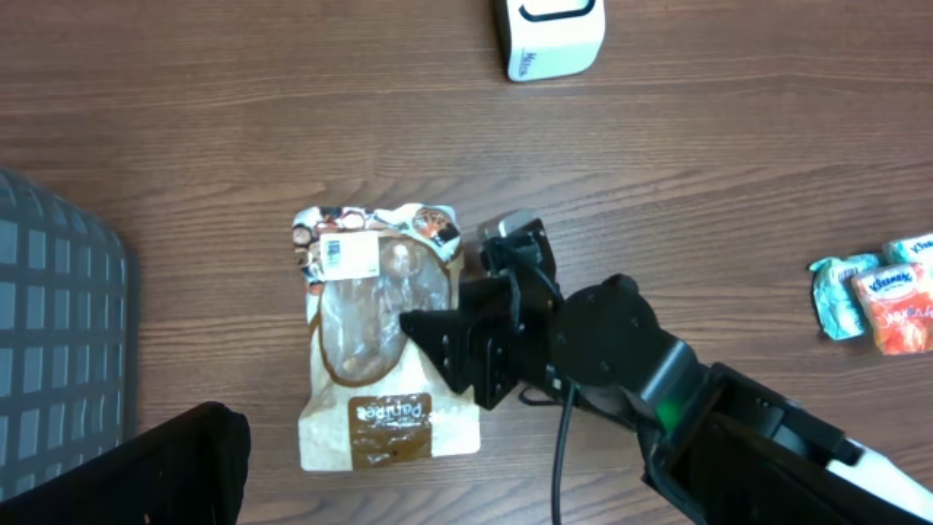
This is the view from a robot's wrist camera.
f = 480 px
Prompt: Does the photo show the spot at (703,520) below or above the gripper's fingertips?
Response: below

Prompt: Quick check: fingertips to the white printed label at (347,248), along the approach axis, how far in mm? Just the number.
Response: 309

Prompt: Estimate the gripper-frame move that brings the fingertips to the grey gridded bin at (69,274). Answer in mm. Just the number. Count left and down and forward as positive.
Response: 270, 73, 208

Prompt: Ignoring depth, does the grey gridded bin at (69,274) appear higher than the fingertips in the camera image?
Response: yes

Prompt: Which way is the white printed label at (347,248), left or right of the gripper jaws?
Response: left

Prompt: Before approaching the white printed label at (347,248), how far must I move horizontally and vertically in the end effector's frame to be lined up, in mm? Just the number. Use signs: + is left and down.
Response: 108, 99

